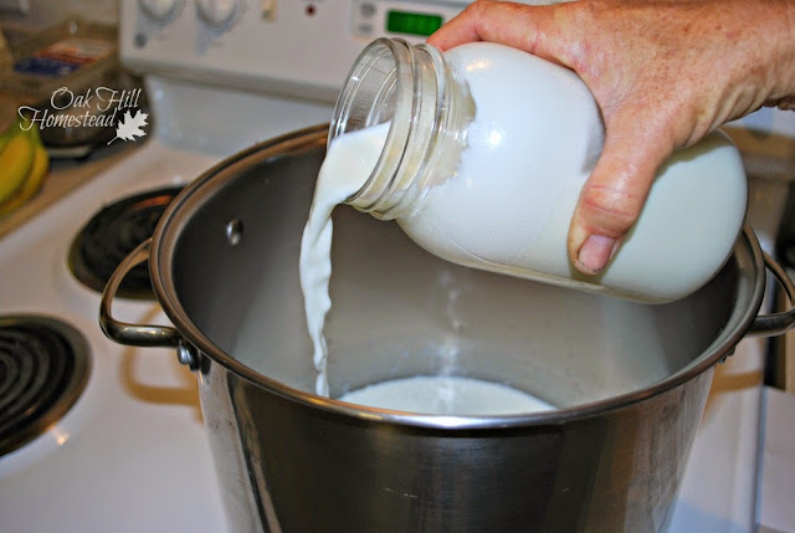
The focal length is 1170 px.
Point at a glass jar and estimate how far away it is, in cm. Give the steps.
Position in the image: (527, 169)
Endpoints: (340, 98), (732, 247)
Apparent size = sqrt((732 - 340)^2 + (247 - 98)^2) = 419 px
Actual size: about 21.2 cm
Distance = focal length * actual size / apparent size = 1170 * 21.2 / 419 = 59.2 cm
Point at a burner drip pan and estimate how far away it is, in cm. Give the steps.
Position in the image: (118, 241)
Endpoints: (87, 286), (164, 188)
Apparent size = sqrt((164 - 87)^2 + (286 - 188)^2) = 125 px
Actual size: about 9.3 cm
Distance = focal length * actual size / apparent size = 1170 * 9.3 / 125 = 87.0 cm
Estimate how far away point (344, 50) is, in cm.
88.1
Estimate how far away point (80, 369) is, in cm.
76.2
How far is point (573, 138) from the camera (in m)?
0.584
